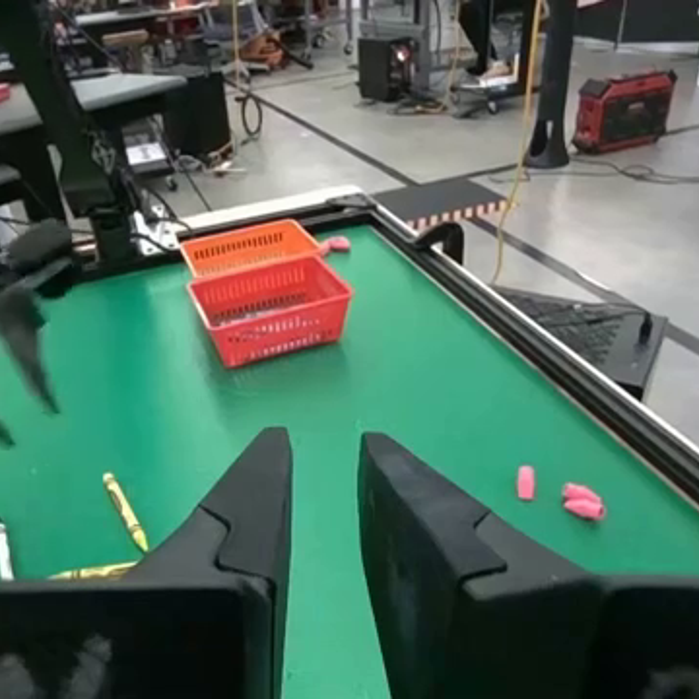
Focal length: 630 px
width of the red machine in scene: 0.5 m
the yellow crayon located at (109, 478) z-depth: 0.5 m
